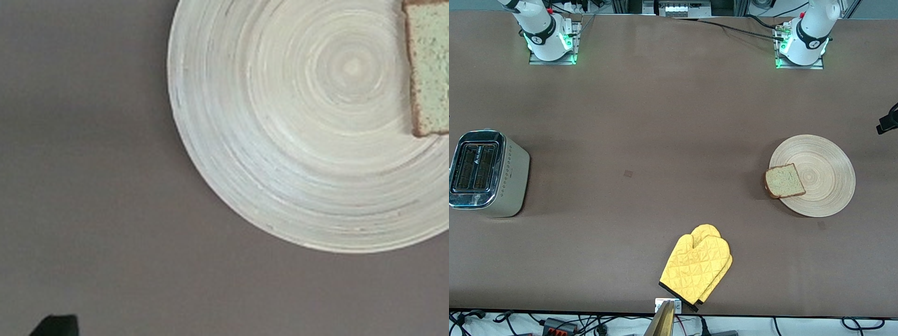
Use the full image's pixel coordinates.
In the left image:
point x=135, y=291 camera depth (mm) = 611
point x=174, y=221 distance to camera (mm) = 585
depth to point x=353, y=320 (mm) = 599
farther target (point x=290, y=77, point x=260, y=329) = point x=260, y=329
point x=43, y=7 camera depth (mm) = 532
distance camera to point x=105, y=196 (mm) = 583
